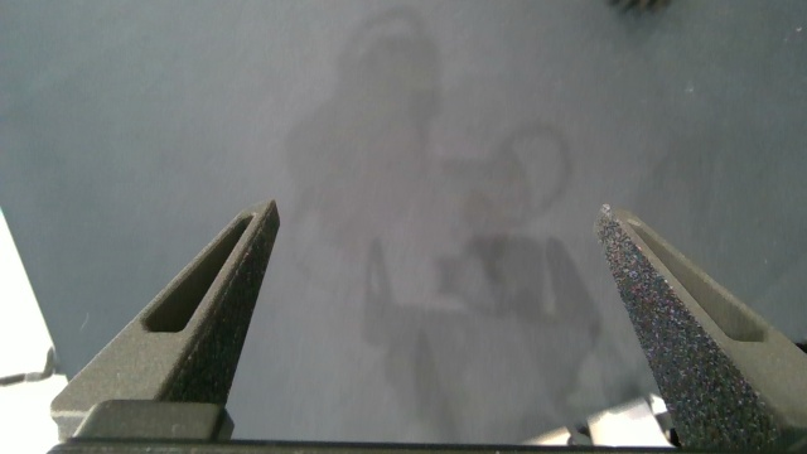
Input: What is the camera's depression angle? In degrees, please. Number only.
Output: 80
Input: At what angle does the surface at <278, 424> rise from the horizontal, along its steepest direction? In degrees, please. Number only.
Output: 0
